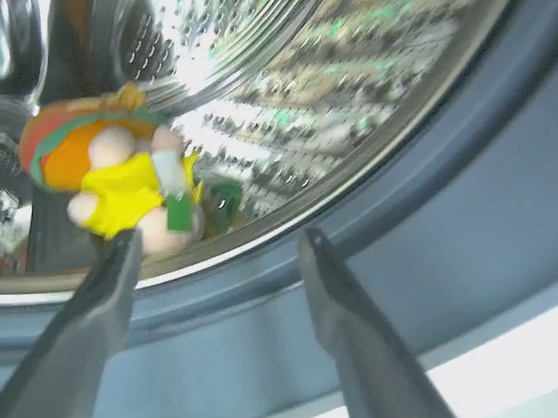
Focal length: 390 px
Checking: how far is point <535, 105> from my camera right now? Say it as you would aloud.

one hundred forty-four millimetres

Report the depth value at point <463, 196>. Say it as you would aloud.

one hundred sixty-seven millimetres

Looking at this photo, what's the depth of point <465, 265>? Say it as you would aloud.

one hundred sixty-three millimetres

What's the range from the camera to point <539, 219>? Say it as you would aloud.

one hundred forty-five millimetres

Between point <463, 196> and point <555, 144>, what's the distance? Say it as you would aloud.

thirty-six millimetres

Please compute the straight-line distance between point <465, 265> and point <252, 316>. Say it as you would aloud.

one hundred one millimetres

